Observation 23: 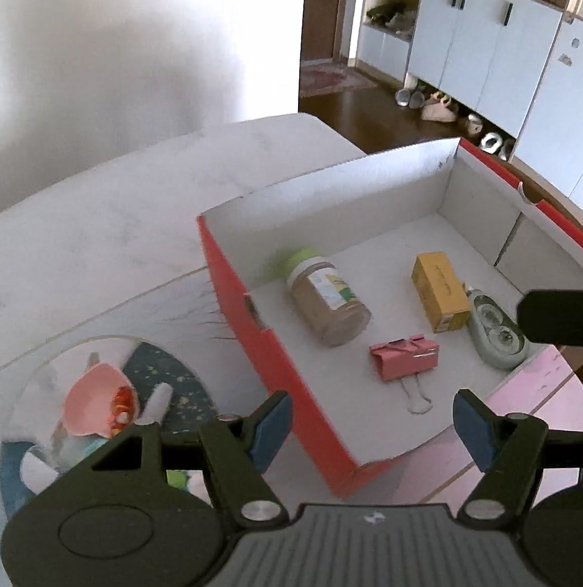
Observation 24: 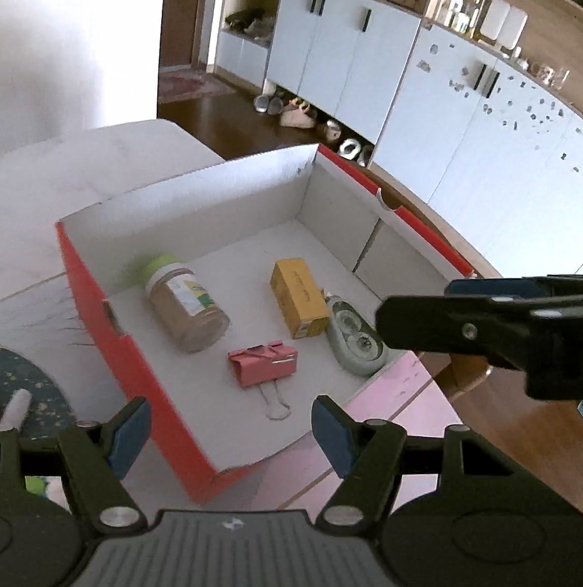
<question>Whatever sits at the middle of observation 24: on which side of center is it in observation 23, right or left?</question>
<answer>right</answer>
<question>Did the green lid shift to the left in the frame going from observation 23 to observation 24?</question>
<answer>yes</answer>
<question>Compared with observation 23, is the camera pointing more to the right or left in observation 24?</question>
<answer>right</answer>
